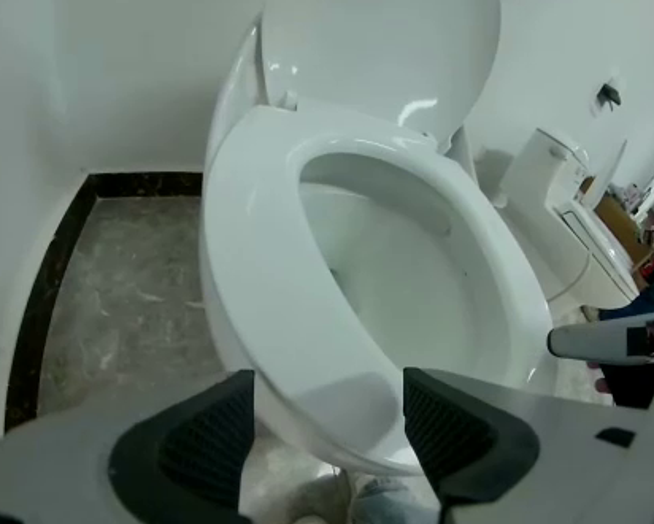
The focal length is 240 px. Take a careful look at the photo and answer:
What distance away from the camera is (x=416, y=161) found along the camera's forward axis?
31.3 centimetres

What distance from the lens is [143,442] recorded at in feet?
0.134

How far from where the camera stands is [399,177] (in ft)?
1.105

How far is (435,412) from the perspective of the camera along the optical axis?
68 mm

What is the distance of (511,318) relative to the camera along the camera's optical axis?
0.683ft

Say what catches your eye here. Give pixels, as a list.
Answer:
- lid (380,11)
- seat (250,256)

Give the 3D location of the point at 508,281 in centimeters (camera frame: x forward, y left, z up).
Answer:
(22.5, -20.0, -2.3)

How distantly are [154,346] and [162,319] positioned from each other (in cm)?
6.3

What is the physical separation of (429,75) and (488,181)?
105.9 centimetres

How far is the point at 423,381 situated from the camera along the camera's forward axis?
78mm

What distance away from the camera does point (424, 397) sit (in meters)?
0.075

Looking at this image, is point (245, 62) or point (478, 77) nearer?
point (245, 62)

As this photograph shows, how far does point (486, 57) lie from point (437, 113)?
0.137 m

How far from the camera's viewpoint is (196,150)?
61.6 cm

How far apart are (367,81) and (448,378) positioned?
1.272ft

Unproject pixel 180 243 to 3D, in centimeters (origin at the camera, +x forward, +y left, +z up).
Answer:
(59.2, 39.8, 4.8)

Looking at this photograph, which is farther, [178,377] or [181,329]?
[181,329]

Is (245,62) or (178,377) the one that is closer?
(245,62)
